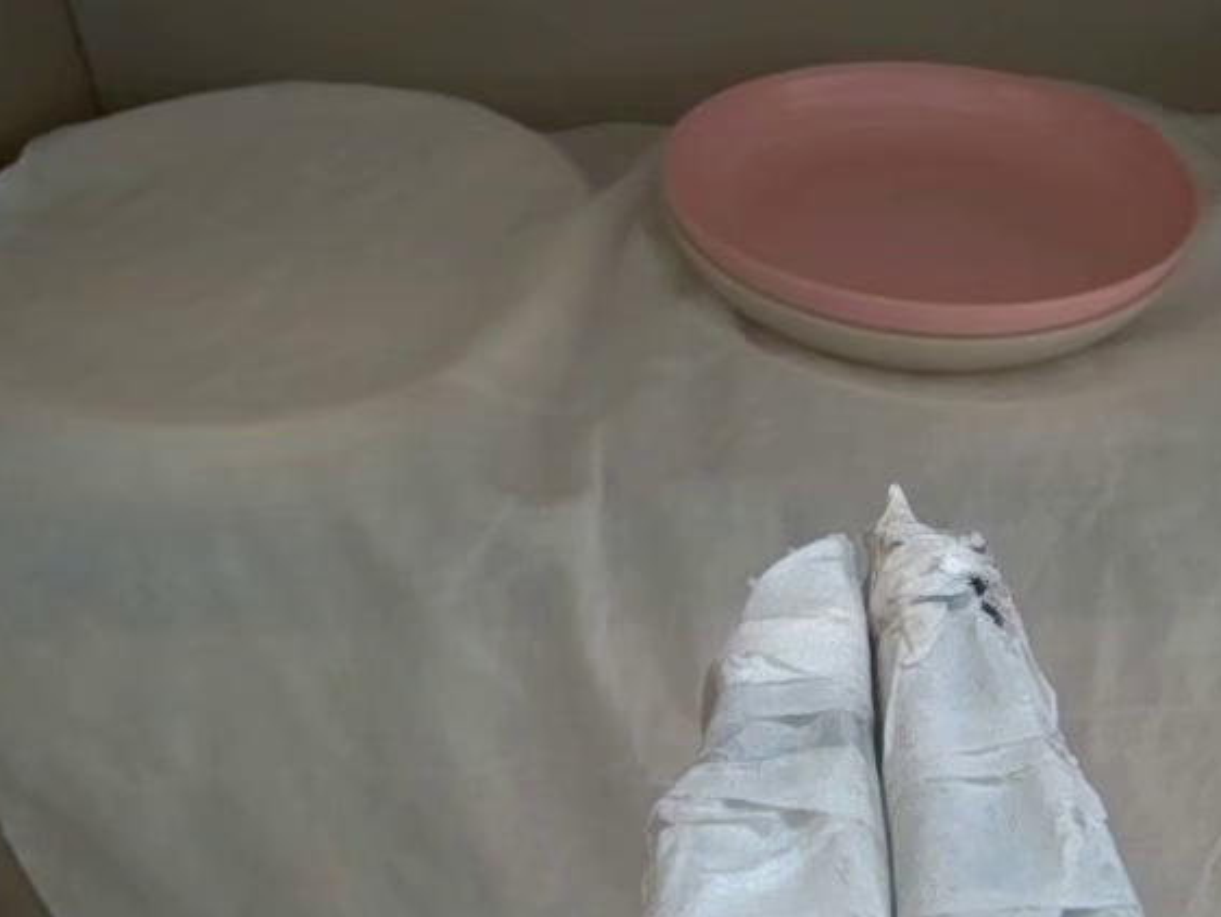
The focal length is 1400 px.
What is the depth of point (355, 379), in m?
0.45
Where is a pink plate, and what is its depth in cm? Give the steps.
Location: (933, 198)
Edges: (662, 177), (1195, 221)
Apparent size = √((1195 − 662)² + (221 − 177)²) = 535 px
Physical size ≈ 18.5 cm
Depth = focal length × physical size / apparent size = 1400 × 18.5 / 535 = 48.4 cm
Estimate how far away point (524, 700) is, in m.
0.47
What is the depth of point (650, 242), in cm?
49.5
